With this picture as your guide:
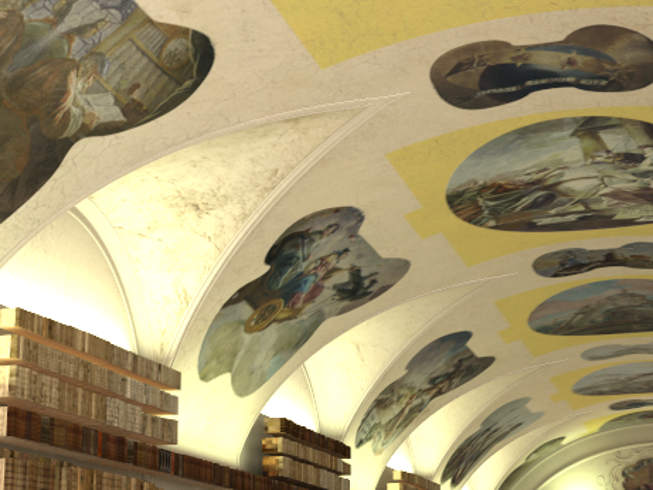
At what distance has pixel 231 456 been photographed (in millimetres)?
18726

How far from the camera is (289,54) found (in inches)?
485

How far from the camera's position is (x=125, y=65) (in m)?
11.4

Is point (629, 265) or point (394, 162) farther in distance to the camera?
point (629, 265)

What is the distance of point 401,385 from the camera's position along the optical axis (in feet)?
79.1

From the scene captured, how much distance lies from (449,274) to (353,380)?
12.6 ft

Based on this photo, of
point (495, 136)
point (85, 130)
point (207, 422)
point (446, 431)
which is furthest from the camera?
point (446, 431)

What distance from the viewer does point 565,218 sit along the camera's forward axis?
18.5 m

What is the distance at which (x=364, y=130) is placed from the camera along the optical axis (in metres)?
14.4

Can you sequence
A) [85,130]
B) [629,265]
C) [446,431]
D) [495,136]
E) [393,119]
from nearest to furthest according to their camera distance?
1. [85,130]
2. [393,119]
3. [495,136]
4. [629,265]
5. [446,431]

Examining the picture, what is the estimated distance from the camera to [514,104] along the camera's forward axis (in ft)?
47.2

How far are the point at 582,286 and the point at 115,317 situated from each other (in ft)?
32.4

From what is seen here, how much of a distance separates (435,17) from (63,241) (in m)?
5.15

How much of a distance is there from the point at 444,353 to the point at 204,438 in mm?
7475

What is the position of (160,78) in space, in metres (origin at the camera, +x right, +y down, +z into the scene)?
(-1.53, -1.53, 11.82)

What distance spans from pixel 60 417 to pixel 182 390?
3.47 metres

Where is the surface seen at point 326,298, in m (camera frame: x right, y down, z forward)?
(0.00, 0.79, 18.47)

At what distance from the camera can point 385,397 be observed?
78.5 feet

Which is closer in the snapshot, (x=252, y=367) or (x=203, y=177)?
(x=203, y=177)

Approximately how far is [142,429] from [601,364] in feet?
56.2

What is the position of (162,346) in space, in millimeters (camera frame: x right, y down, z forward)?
(-2101, 1301, 16092)

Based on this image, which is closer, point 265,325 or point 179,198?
point 179,198

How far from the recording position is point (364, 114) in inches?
550
